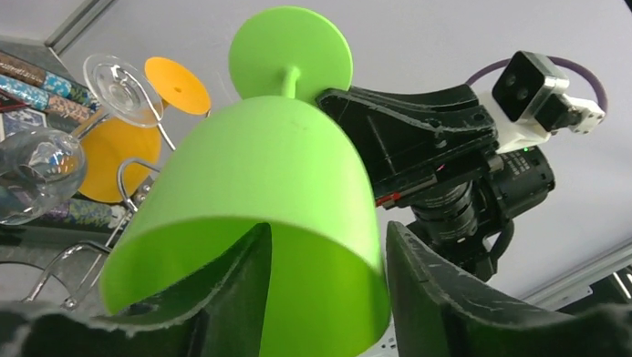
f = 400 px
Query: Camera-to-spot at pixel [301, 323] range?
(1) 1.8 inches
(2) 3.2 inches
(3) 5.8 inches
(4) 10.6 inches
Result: (3) 5.8 inches
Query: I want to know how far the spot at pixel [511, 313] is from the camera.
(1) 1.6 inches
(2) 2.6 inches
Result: (2) 2.6 inches
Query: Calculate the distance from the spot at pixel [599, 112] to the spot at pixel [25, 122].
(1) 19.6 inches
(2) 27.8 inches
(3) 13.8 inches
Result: (2) 27.8 inches
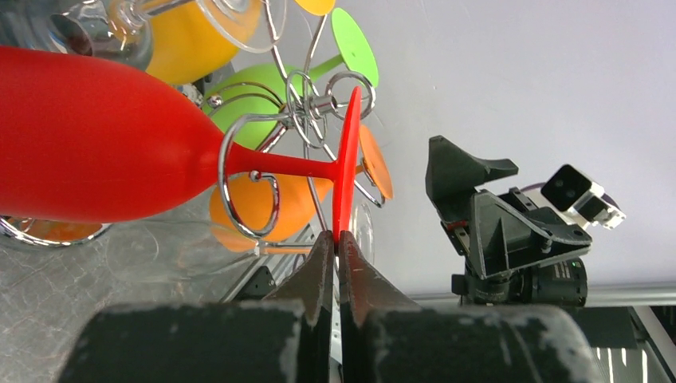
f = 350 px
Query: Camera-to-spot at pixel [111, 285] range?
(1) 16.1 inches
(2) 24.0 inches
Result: (1) 16.1 inches
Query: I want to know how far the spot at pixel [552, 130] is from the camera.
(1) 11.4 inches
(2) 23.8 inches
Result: (2) 23.8 inches
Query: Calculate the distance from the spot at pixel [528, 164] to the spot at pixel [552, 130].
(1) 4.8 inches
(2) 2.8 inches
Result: (2) 2.8 inches
